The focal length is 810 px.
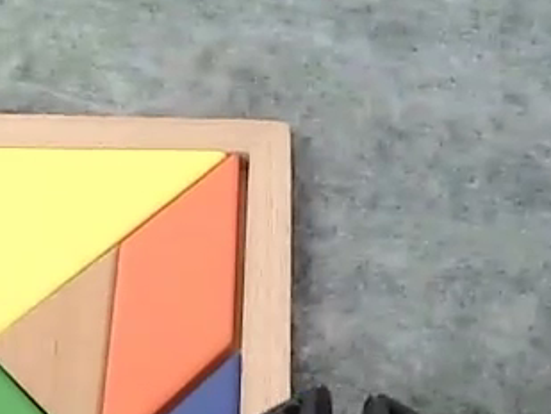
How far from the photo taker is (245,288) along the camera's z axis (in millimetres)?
181

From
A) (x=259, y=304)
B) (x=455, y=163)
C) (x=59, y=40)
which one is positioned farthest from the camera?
(x=59, y=40)

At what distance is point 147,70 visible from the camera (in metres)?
0.222

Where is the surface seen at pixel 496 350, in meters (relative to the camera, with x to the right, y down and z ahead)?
(0.050, 0.033, 0.180)

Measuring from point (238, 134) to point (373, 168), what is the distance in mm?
35

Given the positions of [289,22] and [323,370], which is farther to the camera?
[289,22]

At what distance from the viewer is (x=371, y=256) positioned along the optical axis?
194 millimetres

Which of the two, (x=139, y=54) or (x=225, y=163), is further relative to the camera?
(x=139, y=54)

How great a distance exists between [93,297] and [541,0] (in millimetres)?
151

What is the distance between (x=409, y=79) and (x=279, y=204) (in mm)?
56

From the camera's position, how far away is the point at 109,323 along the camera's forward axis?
176 mm

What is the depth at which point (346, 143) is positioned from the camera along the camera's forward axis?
209mm

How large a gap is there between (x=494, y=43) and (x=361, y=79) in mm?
41

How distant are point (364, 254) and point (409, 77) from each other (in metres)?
0.055

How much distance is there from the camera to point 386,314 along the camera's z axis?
0.610ft

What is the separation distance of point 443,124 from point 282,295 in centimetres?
6.8

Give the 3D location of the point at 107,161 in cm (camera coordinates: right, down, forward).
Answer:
(-3.9, -1.0, 19.7)

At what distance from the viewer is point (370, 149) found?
208 mm

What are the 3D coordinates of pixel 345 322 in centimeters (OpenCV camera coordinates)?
(1.6, 2.7, 18.5)

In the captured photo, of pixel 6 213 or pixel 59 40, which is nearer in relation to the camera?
pixel 6 213

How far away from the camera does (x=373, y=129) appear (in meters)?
0.211

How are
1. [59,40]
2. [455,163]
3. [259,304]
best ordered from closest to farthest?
[259,304] → [455,163] → [59,40]

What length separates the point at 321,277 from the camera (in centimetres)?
19.1
